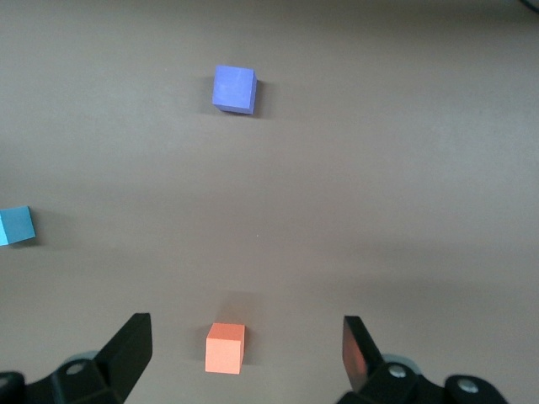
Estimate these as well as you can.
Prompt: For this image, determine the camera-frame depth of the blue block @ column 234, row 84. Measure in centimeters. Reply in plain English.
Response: The blue block @ column 234, row 84 sits about 49.9cm away.

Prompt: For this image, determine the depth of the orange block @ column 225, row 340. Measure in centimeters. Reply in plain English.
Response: The orange block @ column 225, row 340 sits about 56.1cm away.

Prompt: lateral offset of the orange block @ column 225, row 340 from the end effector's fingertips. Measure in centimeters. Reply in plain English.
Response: Something like 6.6cm left.

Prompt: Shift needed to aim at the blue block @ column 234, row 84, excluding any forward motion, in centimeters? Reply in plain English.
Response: Shift 4.3cm left and 20.2cm up.

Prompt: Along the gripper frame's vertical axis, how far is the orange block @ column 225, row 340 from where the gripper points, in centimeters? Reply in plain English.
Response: You need 22.2cm down.

